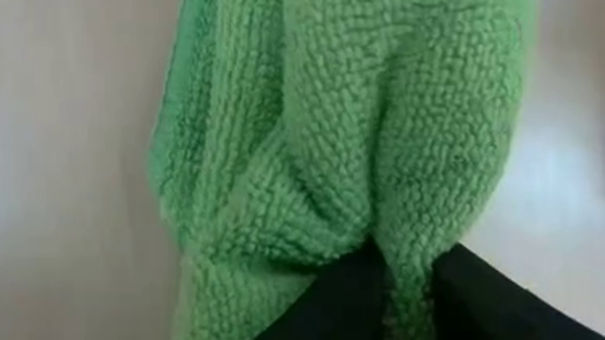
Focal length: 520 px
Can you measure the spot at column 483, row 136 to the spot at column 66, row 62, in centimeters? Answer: Around 7.9 cm.
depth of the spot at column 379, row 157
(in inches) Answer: The camera is 3.4 in from the spot at column 379, row 157.
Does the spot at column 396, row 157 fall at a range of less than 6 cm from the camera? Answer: No
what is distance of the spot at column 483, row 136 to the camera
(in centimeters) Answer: Its depth is about 8.2 cm.
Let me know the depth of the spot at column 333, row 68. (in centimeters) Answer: It's 8.2 cm away.
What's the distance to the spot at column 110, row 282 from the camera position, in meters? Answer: It's 0.107 m away.
